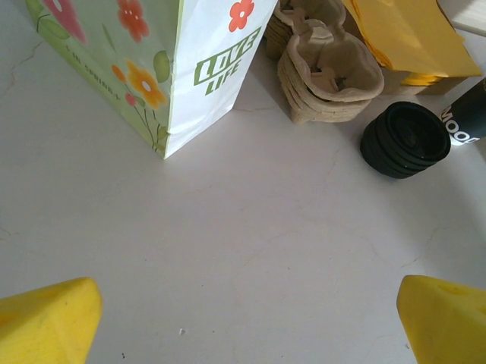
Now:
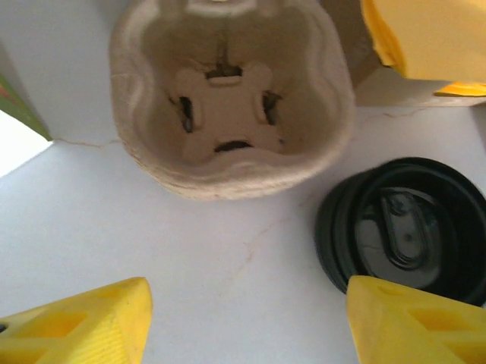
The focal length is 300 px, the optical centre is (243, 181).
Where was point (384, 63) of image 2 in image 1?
[381, 65]
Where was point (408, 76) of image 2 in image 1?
[393, 68]
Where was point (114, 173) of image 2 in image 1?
[261, 123]
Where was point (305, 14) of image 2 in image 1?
[354, 42]
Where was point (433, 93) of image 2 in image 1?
[400, 84]
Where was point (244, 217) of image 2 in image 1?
[326, 145]
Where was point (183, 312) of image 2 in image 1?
[310, 189]
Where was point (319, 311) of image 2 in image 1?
[372, 190]
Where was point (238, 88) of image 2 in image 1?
[322, 77]
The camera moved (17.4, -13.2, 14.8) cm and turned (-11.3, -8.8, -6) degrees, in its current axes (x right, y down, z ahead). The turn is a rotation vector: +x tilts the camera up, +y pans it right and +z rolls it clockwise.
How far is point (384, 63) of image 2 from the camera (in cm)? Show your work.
Same point in image 1: (381, 65)
Lens distortion: small
Without the rotation = (381, 65) rotated by (11.3, 8.8, 6) degrees = (479, -4)
Parallax in x = 479 - 384 = 95 px
Pixels from centre = 479 - 243 = 236 px
Depth = (focal length * move right - pixels from centre * move ahead) / parallax = (300 * 17.4 - 236 * 14.8) / 95 = (5220 - 3492.8) / 95 = 1727.2 / 95 = 18.2 cm
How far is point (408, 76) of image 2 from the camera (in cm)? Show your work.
Same point in image 1: (393, 68)
Lens distortion: small
Without the rotation = (393, 68) rotated by (11.3, 8.8, 6) degrees = (494, 0)
Parallax in x = 494 - 408 = 86 px
Pixels from centre = 494 - 243 = 251 px
Depth = (focal length * move right - pixels from centre * move ahead) / parallax = (300 * 17.4 - 251 * 14.8) / 86 = (5220 - 3714.8) / 86 = 1505.2 / 86 = 17.5 cm
